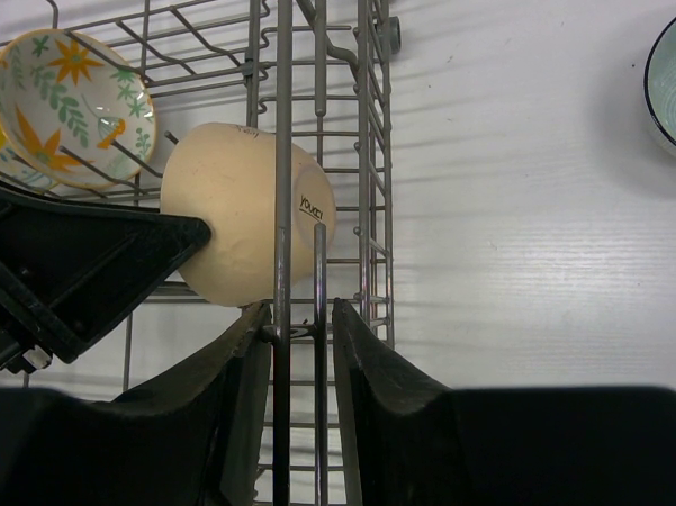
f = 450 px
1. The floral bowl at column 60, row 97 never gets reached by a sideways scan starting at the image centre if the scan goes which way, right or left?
right
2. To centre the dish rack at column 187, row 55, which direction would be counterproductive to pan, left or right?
right
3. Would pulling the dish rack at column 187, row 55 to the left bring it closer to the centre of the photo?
no
